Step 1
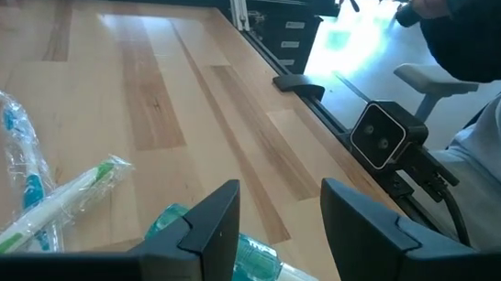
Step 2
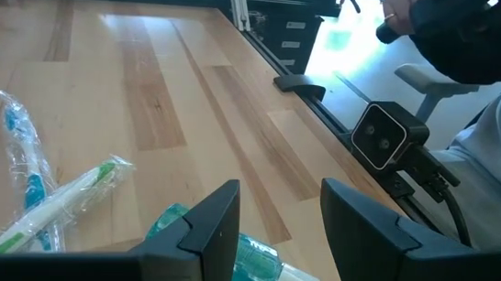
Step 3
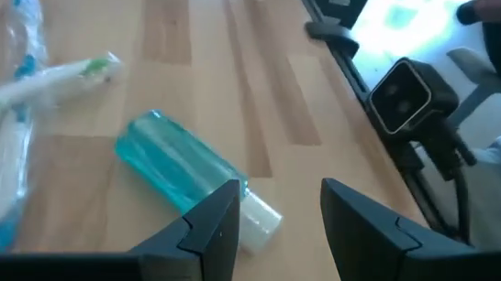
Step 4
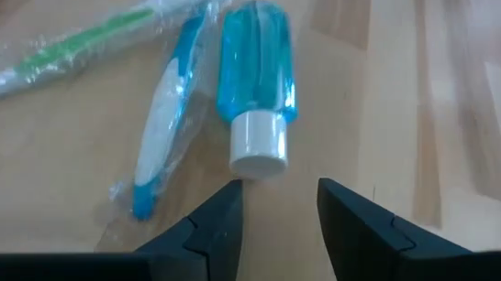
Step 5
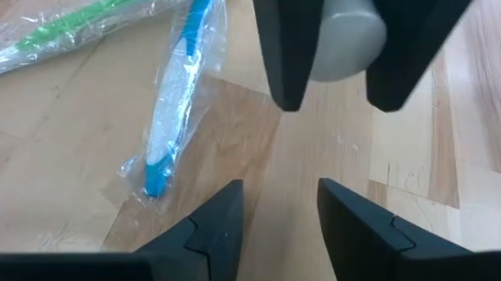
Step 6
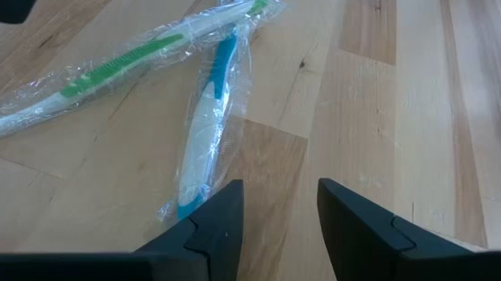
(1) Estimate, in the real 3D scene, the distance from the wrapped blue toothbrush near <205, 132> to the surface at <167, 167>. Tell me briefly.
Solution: It's about 0.021 metres.
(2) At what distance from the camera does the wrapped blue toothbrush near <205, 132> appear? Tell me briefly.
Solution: 0.131 metres or so.
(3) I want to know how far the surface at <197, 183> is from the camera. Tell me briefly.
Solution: 0.118 metres from the camera.
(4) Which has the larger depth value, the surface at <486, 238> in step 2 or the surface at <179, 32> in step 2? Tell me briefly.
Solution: I'd go with the surface at <486, 238> in step 2.
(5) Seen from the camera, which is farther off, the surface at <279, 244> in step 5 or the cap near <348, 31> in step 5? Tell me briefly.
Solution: The surface at <279, 244> in step 5, it's more distant.
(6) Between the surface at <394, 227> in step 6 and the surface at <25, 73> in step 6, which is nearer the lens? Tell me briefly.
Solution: The surface at <394, 227> in step 6 is closest.
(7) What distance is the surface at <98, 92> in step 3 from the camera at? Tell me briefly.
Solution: The camera is 0.185 metres from the surface at <98, 92> in step 3.
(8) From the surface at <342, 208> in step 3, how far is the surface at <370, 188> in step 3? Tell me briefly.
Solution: Around 0.120 metres.
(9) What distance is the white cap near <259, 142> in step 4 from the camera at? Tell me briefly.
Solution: Maybe 0.108 metres.
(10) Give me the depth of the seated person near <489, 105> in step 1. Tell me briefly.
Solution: Estimated at 0.615 metres.
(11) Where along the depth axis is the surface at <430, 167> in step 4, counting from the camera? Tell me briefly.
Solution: Depth: 0.147 metres.
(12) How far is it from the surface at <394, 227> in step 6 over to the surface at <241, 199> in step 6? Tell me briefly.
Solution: It comes to 0.043 metres.
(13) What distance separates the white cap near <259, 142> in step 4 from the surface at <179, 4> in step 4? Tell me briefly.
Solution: Around 0.097 metres.
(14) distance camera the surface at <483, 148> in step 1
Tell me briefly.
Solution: The surface at <483, 148> in step 1 sits about 0.602 metres away.
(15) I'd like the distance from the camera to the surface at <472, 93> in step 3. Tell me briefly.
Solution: I'd estimate 0.609 metres.
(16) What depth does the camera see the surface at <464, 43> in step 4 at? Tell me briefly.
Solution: Maybe 0.208 metres.
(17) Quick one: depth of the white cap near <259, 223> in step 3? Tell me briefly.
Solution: Approximately 0.135 metres.
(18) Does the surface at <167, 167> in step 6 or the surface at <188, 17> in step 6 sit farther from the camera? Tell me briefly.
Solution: That's the surface at <188, 17> in step 6.
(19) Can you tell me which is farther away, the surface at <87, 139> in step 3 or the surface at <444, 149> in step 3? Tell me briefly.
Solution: The surface at <444, 149> in step 3 is more distant.
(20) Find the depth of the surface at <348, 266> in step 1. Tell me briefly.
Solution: 0.083 metres or so.
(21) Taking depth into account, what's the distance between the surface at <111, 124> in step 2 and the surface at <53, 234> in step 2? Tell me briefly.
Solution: Looks like 0.109 metres.
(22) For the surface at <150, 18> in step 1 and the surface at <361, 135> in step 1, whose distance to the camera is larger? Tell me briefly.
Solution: That's the surface at <150, 18> in step 1.
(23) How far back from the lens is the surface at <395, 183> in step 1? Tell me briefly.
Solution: Somewhere near 0.244 metres.
